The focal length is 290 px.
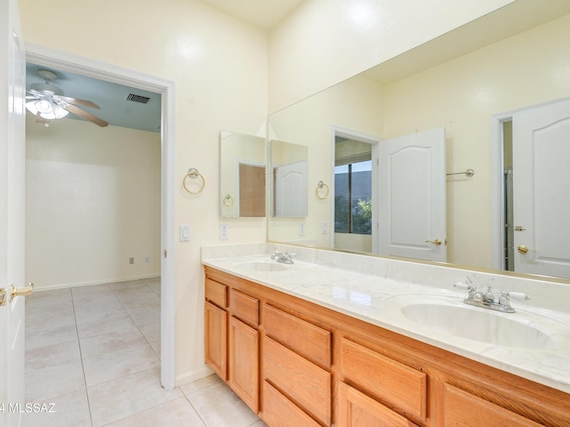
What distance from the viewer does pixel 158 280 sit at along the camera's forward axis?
5139 mm

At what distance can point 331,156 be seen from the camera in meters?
2.00

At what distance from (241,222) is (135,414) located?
1.40 metres

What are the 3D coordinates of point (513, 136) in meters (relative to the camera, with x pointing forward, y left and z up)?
(1.17, -0.94, 0.32)

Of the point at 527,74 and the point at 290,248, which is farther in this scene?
the point at 290,248

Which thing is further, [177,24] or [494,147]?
[177,24]

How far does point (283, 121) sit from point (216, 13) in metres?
0.95

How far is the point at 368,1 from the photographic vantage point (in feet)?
5.50

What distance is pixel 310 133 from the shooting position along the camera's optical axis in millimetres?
2187

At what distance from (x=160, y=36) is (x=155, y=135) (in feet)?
12.5

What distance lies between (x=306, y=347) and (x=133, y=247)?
15.9ft

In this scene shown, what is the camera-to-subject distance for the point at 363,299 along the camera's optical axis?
3.86ft

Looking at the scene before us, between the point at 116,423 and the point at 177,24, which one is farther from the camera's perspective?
the point at 177,24

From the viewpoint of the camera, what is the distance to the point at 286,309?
1392mm

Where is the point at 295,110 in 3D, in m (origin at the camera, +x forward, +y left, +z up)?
(2.27, -0.08, 0.81)

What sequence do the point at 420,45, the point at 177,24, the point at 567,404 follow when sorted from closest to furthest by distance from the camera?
the point at 567,404 < the point at 420,45 < the point at 177,24

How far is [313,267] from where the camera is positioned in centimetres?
195

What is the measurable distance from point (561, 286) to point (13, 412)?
2.11 metres

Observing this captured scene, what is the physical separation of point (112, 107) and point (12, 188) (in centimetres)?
368

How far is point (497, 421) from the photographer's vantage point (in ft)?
2.28

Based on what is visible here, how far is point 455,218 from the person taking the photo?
4.44ft

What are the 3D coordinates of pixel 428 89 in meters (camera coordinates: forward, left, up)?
(1.45, -0.73, 0.63)

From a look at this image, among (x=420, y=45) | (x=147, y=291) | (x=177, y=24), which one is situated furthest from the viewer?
(x=147, y=291)
